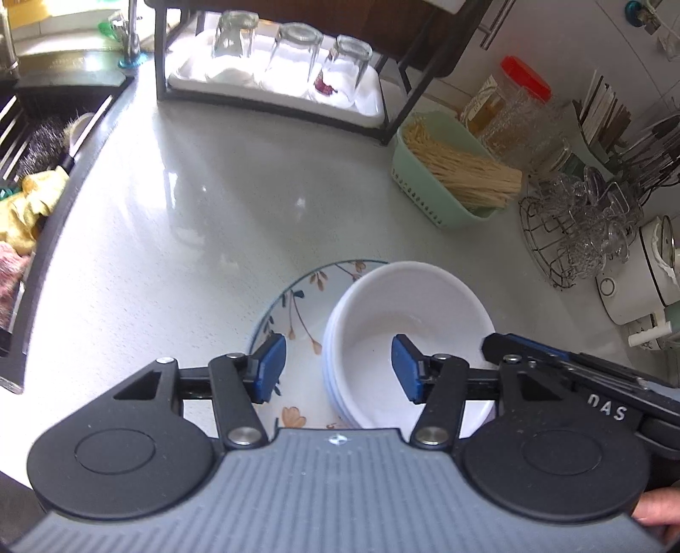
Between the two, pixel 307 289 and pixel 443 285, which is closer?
pixel 443 285

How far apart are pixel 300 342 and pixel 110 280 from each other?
16.8 centimetres

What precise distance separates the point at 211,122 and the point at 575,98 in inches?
23.49

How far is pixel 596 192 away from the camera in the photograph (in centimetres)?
35.2

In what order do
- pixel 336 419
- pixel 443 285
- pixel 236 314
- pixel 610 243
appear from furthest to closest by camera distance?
pixel 610 243
pixel 236 314
pixel 336 419
pixel 443 285

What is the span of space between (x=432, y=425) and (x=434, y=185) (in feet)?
0.91

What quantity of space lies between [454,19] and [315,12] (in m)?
0.17

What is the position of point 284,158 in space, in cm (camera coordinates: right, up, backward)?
(-5.8, 11.3, -32.1)

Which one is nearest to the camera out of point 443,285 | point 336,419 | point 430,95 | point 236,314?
point 443,285

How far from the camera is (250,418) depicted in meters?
0.07

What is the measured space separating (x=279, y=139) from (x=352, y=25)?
176mm

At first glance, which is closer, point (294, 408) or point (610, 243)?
point (294, 408)

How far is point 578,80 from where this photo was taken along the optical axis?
0.37 m

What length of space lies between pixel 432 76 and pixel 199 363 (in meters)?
0.35

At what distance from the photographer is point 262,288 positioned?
26.2 centimetres

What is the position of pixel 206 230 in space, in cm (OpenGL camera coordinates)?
(-11.7, 3.1, -26.3)

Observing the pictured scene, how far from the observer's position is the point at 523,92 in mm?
342

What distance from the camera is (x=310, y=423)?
208 mm

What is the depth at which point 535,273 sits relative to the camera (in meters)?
0.41

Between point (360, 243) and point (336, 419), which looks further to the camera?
point (360, 243)

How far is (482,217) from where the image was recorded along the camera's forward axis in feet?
1.06

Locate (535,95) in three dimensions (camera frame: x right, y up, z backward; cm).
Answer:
(28.6, 24.8, -34.6)

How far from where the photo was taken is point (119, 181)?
0.812ft
